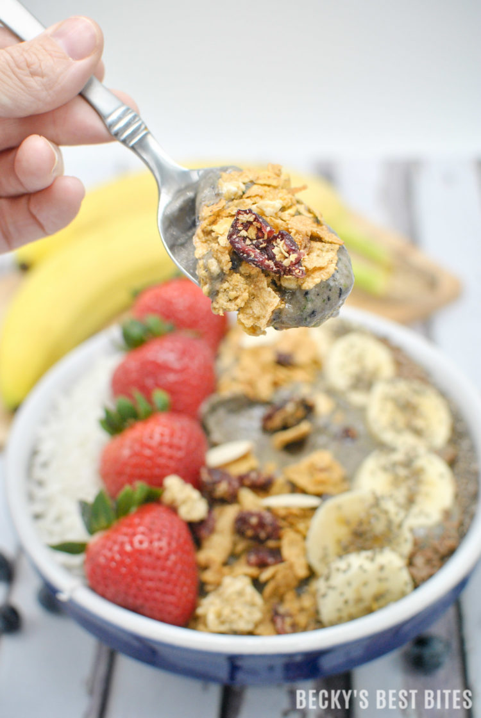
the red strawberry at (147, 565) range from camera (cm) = 25
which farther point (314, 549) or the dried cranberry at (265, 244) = point (314, 549)
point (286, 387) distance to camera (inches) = 12
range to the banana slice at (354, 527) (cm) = 27
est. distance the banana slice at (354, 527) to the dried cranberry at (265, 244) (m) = 0.09
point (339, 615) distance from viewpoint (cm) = 25
